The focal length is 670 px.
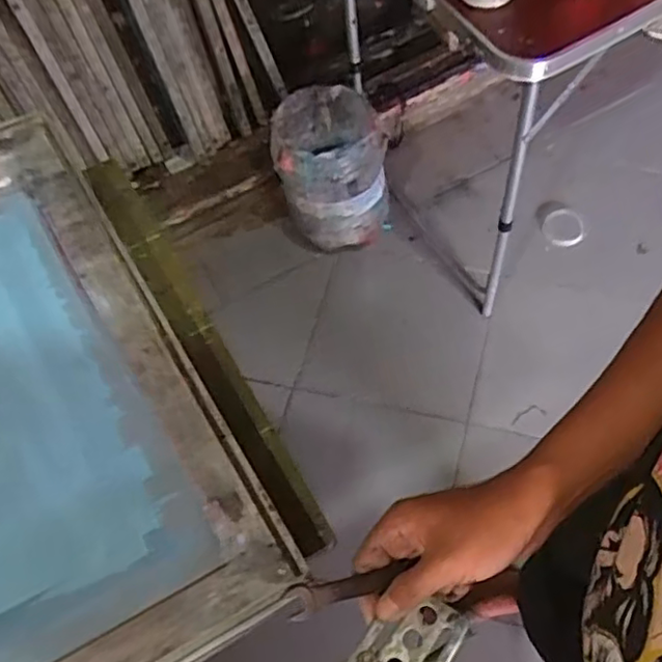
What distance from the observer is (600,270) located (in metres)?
1.574

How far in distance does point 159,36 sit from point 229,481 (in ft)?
4.086

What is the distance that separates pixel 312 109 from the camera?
1.550m

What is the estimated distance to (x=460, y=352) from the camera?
5.062 feet

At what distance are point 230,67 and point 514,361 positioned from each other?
897 mm

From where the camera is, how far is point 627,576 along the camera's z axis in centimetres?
33.3

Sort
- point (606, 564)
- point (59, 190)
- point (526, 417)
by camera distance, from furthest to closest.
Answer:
point (526, 417), point (59, 190), point (606, 564)

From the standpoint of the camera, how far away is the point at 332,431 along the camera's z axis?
4.718 ft

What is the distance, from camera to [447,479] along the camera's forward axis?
138.0 centimetres

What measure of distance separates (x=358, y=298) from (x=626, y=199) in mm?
718

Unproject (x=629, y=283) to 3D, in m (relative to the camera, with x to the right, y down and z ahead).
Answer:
(0.707, -0.111, 1.533)

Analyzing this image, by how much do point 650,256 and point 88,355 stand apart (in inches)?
55.58

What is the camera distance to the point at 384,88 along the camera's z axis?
5.783 ft

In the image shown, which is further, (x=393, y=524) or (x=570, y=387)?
(x=570, y=387)

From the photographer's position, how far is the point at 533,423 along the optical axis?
1.420m

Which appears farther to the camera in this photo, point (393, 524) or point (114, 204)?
point (114, 204)

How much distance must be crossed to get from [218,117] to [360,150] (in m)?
0.424

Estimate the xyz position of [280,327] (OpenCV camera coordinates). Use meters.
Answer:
(-0.120, 0.000, 1.776)

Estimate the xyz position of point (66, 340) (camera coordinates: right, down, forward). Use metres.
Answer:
(-0.197, 0.012, 0.549)

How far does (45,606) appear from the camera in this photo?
43.9cm

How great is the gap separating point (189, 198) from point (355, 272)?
0.470 m

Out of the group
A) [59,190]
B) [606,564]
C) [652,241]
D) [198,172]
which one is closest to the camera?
[606,564]
